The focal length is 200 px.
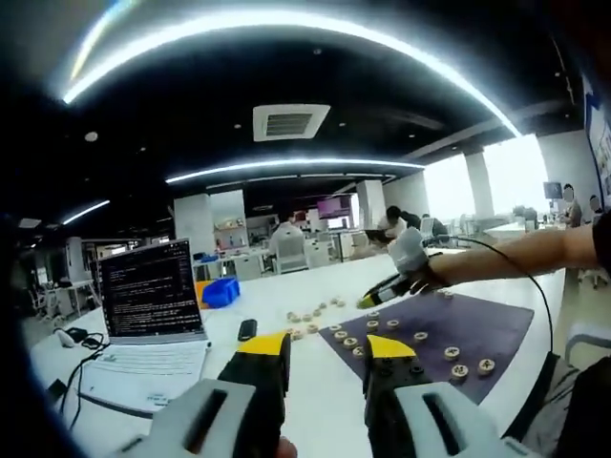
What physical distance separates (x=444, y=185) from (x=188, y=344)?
6068 mm

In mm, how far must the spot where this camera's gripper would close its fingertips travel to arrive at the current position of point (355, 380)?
211

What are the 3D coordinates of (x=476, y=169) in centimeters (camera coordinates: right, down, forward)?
(391.3, -191.7, 363.6)

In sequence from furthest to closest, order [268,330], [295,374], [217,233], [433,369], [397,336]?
1. [217,233]
2. [268,330]
3. [397,336]
4. [295,374]
5. [433,369]

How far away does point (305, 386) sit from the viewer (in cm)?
25.4

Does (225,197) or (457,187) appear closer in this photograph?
(225,197)

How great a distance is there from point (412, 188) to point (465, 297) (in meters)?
6.08

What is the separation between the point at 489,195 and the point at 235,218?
5866mm

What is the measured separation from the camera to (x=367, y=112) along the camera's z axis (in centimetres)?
256.1

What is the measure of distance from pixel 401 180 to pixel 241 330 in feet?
22.02

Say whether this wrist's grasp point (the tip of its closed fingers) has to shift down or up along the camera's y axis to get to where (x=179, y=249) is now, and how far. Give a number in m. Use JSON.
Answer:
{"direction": "up", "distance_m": 0.042}

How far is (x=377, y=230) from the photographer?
2.60 m

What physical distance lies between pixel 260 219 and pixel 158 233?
9.865 ft

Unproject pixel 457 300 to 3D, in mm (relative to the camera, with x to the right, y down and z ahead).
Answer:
(372, 146, 440)

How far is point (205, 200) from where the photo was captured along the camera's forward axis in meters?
4.67

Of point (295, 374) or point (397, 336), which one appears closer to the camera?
point (295, 374)

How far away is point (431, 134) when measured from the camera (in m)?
3.34

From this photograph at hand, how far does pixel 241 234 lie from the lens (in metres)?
3.82

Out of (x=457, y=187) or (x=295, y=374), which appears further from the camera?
(x=457, y=187)

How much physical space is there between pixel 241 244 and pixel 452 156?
5.67 meters

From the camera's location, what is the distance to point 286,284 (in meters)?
0.92

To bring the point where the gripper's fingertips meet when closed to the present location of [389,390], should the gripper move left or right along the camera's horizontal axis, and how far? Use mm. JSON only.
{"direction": "right", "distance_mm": 29}

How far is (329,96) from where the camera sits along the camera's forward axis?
6.924ft

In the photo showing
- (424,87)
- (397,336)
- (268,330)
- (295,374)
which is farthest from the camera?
(424,87)

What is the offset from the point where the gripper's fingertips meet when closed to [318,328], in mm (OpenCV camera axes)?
(-2, 143, 322)

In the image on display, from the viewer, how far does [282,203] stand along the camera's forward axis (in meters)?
5.52

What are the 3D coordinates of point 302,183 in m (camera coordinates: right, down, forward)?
(-0.510, -1.769, 5.523)
